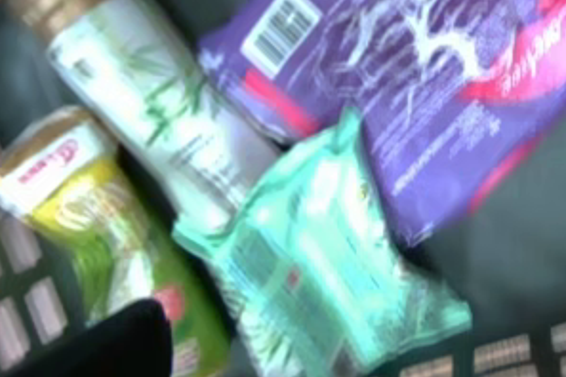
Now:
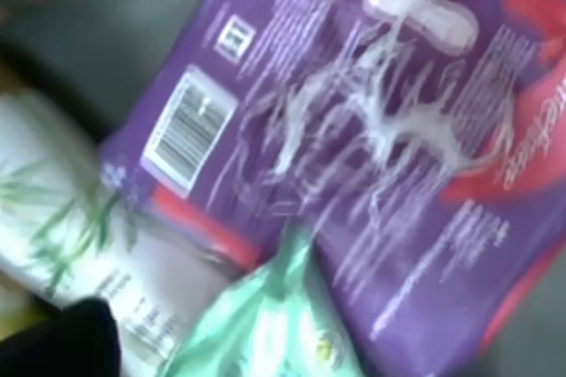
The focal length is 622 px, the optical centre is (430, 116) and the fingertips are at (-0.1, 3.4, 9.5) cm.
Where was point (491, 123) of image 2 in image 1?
[500, 46]
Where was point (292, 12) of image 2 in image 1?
out of view
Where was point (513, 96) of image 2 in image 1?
[516, 31]
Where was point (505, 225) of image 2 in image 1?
[498, 121]
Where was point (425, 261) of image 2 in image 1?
[440, 140]
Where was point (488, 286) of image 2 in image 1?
[481, 163]
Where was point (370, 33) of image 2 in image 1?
out of view
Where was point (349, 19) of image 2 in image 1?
out of view
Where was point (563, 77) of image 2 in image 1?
[549, 23]
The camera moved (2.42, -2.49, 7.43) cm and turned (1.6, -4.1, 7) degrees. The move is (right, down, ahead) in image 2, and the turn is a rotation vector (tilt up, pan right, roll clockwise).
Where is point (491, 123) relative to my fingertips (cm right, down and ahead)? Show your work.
Match in image 1: (500, 46)
Lens distortion: small
Corrected for the turn = (500, 46) rotated by (-1.6, 4.1, -7) degrees = (537, 52)
Disparity in y = 52 - 123 = -71 px
Pixels from centre = 52 - 116 = -64 px
Depth = (focal length * move down - pixels from centre * move ahead) / disparity = (622 * (-2.49) - (-64) * 7.43) / (-71) = (-1548.78 - (-475.52)) / (-71) = -1073.26 / (-71) = 15.1 cm
Right of the camera = (x - centre x) * depth / focal length = (491 - 430) * 15.1 / 622 = 1.5 cm
Down from the camera = (y - centre y) * depth / focal length = (123 - 116) * 15.1 / 622 = 0.2 cm
From the fingertips = (right, down, depth) - fingertips = (1.5, 0.2, 15.1) - (-0.1, 3.4, 9.5) = (1.6, -3.2, 5.6) cm
Would the fingertips close on that exact spot? no
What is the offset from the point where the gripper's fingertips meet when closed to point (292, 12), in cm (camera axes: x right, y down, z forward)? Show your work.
Match in image 1: out of view, so can't triangulate
Estimated depth ≈ 16.6 cm
Right of the camera = (x - centre x) * depth / focal length = (292 - 430) * 16.6 / 622 = -3.7 cm
Down from the camera = (y - centre y) * depth / focal length = (12 - 116) * 16.6 / 622 = -2.8 cm
From the fingertips = (right, down, depth) - fingertips = (-3.7, -2.8, 16.6) - (-0.1, 3.4, 9.5) = (-3.6, -6.2, 7.1) cm
Would the fingertips close on that exact spot? no
